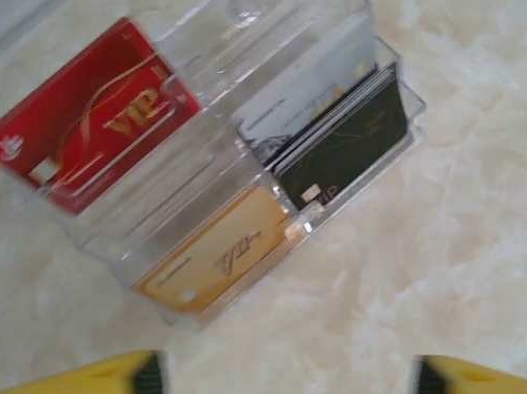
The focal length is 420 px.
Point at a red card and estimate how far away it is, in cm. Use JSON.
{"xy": [96, 117], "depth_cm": 20.2}
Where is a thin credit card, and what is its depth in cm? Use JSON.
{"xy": [317, 170], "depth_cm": 23.6}
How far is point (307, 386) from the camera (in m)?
0.24
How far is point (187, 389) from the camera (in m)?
0.26
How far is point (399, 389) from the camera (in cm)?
23.5
